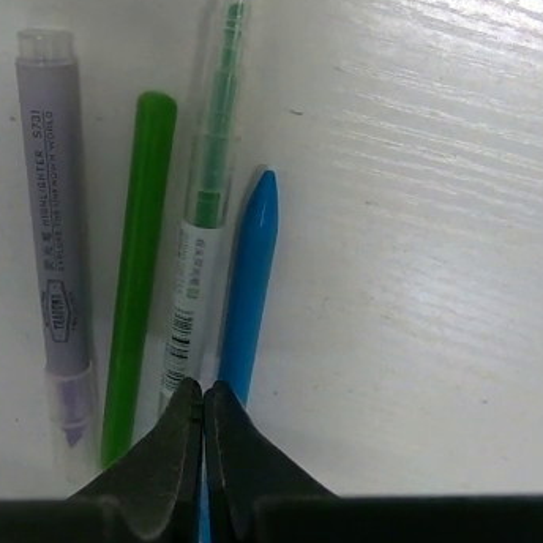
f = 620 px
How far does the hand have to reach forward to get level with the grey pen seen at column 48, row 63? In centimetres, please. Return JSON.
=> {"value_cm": 3.8}
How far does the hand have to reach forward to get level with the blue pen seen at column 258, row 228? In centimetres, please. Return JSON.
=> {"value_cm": 2.0}
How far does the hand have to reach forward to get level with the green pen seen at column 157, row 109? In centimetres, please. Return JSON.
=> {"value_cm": 3.3}
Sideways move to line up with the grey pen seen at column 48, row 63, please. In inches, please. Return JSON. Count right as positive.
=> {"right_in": -1.2}
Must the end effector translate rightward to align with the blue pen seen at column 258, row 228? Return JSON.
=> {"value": true}
